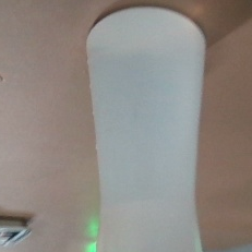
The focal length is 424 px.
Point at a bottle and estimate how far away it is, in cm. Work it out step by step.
Position in the image: (146, 177)
Edges: (101, 195), (195, 194)
Span in pixels = sqrt((195 - 101)^2 + (195 - 194)^2) = 94 px
Physical span: about 4.9 cm
Depth = focal length * physical span / span in pixels = 424 * 4.9 / 94 = 22.1 cm
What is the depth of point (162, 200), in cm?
20.6
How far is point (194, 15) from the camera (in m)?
0.24
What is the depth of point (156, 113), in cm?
22.3
